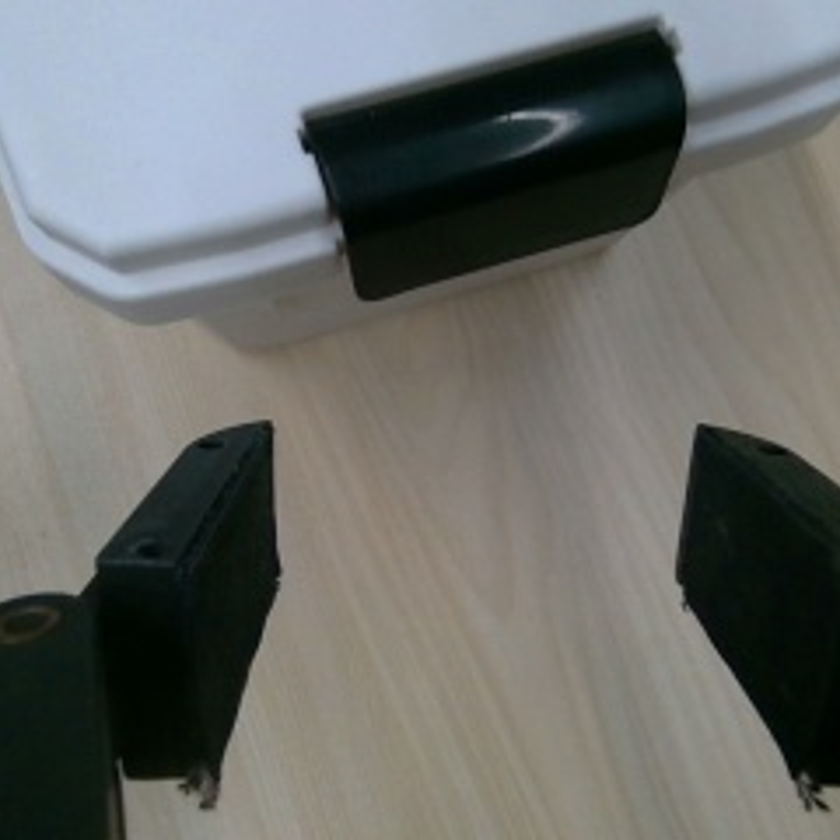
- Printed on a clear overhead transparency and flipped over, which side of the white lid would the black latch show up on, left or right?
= left
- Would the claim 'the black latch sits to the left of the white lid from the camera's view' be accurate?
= no
